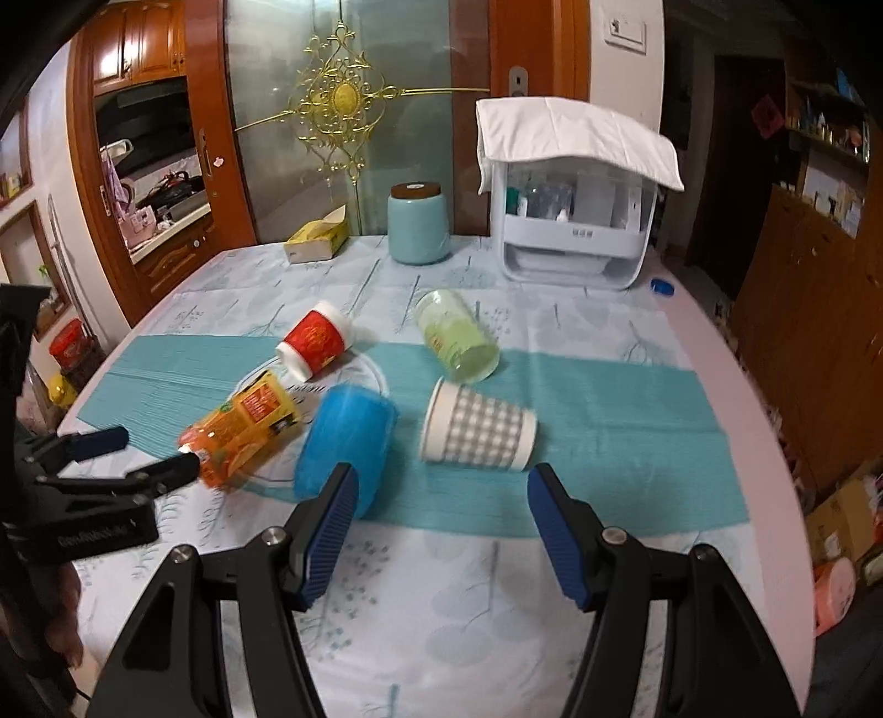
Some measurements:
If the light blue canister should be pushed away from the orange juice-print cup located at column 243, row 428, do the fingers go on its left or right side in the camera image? Left.
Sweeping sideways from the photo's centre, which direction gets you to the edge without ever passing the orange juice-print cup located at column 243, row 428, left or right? Right.
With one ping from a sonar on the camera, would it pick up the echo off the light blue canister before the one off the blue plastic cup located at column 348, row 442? No.
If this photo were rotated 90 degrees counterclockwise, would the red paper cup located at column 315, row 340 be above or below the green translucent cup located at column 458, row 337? Below.
